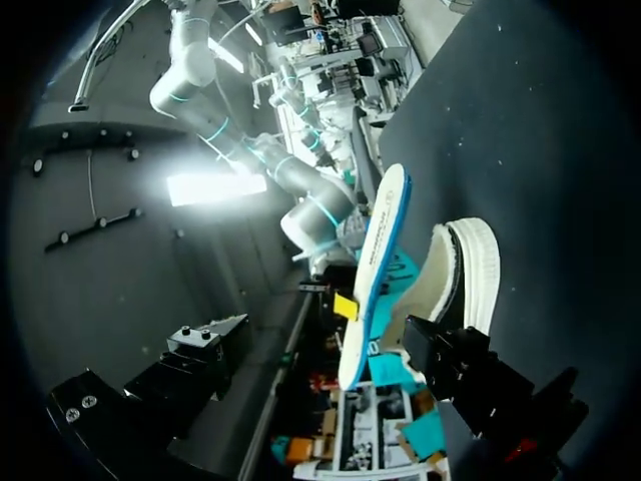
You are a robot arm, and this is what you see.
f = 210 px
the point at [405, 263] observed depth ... 0.54 m
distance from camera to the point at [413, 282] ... 0.42 m
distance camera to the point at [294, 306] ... 4.38 m
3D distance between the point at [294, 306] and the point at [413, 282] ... 4.23 m
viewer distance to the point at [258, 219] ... 4.39 m
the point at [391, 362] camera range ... 0.44 m
